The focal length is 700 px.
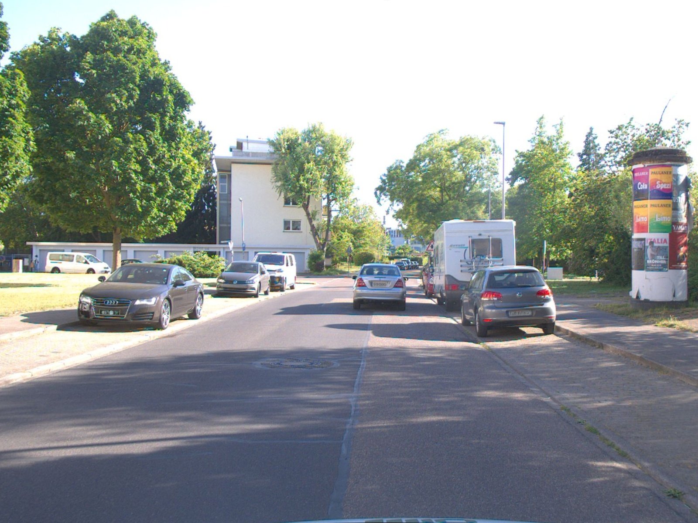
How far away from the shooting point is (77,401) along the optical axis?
8109 millimetres

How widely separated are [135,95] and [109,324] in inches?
596

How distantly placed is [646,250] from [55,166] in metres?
24.3

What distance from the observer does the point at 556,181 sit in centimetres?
7149

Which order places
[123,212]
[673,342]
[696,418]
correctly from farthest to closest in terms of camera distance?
[123,212]
[673,342]
[696,418]

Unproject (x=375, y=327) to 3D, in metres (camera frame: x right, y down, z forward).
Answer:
(0.63, 1.48, 16.53)

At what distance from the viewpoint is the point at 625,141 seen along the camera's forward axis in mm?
47463

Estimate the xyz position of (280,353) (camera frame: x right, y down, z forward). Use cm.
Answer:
(-115, 148, 1196)

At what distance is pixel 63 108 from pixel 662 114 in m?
34.5

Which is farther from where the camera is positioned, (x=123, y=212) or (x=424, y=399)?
(x=123, y=212)

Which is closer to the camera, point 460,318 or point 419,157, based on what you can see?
point 460,318

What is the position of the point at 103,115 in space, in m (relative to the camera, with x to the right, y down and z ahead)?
(-10.03, -5.70, 29.32)

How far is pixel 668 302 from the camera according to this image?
59.8 feet

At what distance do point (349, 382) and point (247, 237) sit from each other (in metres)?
72.4

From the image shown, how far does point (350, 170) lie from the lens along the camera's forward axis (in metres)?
79.8

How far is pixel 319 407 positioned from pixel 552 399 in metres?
2.93

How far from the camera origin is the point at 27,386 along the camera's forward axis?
918 centimetres

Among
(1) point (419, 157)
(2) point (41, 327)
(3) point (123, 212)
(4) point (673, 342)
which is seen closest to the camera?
(4) point (673, 342)

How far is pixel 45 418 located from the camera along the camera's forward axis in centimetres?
722

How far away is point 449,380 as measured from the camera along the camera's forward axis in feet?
30.7

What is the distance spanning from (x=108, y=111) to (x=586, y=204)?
84.4ft

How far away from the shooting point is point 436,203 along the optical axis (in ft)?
242
